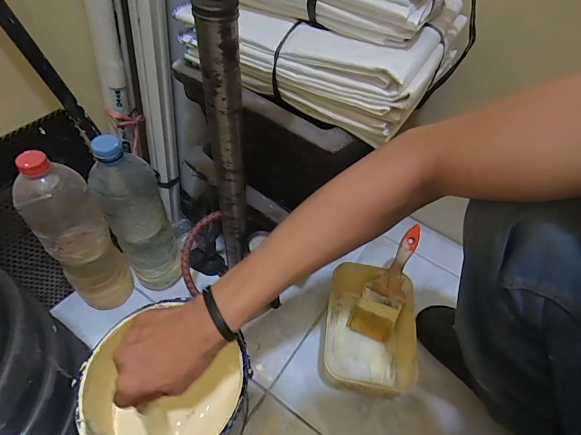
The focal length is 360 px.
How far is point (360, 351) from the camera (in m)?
0.587
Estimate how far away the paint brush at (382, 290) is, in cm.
63.3
